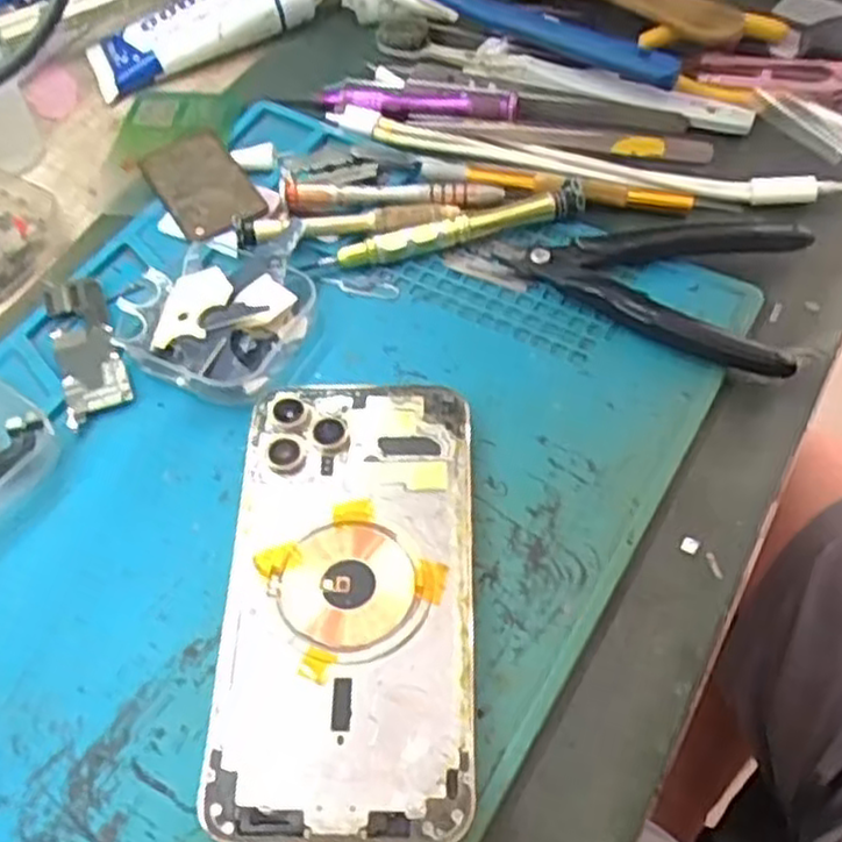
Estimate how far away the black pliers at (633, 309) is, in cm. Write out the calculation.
Edge pixels: (506, 262), (797, 368)
True size across the view ≈ 12.2 cm
Size in the image = √((797 - 506)² + (368 - 262)²) = 310 px
Focal length ≈ 840 px
Distance = focal length × true size / size in the image = 840 × 12.2 / 310 = 33.1 cm
